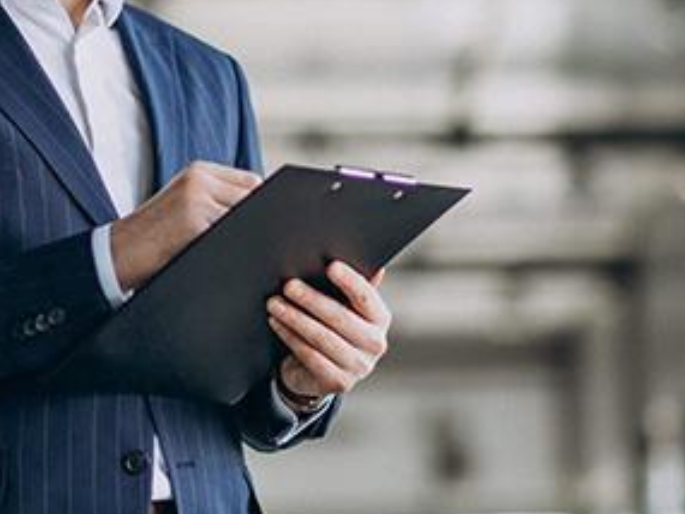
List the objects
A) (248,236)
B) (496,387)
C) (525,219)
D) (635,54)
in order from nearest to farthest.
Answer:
(248,236) < (635,54) < (525,219) < (496,387)

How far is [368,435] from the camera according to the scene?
2837 centimetres

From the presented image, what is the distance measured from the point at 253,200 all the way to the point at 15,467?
0.30 metres

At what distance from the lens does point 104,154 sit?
110 inches

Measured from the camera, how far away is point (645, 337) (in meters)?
23.9

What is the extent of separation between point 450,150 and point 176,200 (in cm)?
1824

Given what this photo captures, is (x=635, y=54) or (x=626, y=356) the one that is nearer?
(x=635, y=54)

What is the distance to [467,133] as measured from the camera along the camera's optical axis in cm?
2029

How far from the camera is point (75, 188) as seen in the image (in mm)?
2718

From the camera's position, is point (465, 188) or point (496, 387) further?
point (496, 387)

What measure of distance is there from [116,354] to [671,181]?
64.7ft

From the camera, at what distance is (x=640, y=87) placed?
1986 centimetres

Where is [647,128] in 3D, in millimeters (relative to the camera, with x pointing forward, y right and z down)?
(20634, 1934, -815)

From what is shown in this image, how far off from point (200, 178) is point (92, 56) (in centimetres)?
31

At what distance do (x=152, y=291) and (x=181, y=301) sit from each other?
0.04m

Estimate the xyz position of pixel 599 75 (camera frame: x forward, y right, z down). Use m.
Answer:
(19.59, 1.55, -1.09)

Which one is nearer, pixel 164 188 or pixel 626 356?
pixel 164 188

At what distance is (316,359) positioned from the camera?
2.66 meters

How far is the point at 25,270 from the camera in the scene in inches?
102

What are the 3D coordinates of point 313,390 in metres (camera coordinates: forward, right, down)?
(2.73, -0.02, 0.11)

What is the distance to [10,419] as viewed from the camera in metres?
2.63

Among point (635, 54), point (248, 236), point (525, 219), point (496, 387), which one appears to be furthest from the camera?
point (496, 387)

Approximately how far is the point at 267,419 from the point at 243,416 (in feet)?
0.09
